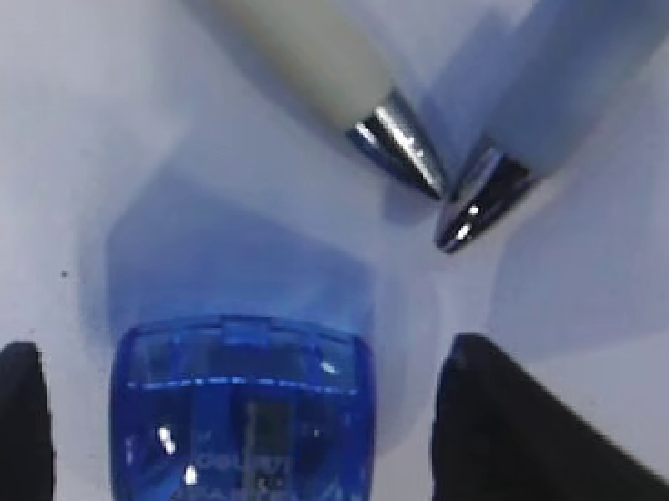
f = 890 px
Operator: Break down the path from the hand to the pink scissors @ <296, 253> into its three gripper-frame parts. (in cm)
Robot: not in this picture
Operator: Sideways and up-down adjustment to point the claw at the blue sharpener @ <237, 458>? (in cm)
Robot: right by 0.0 centimetres, down by 1.1 centimetres
